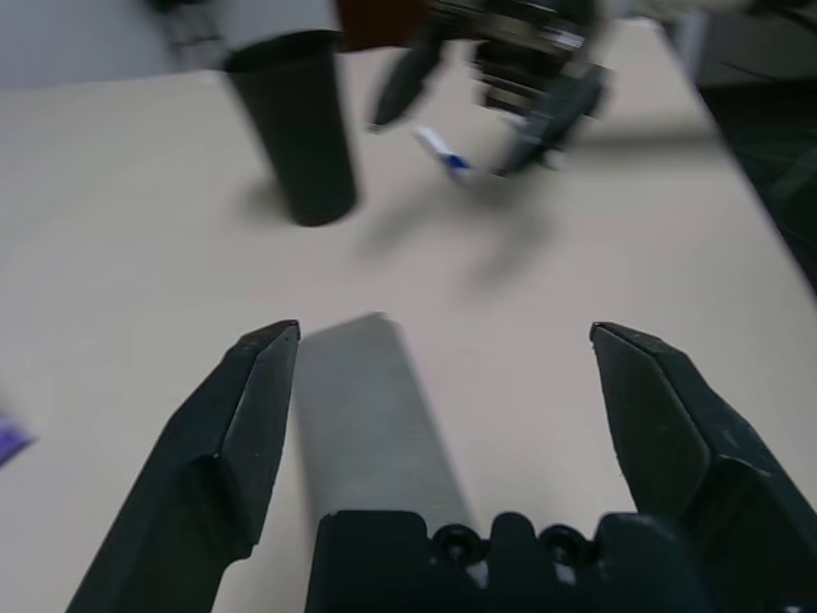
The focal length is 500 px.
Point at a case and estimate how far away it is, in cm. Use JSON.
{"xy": [370, 410], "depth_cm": 21.3}
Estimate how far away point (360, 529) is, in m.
0.061
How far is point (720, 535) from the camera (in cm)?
7.7
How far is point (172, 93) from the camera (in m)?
0.697
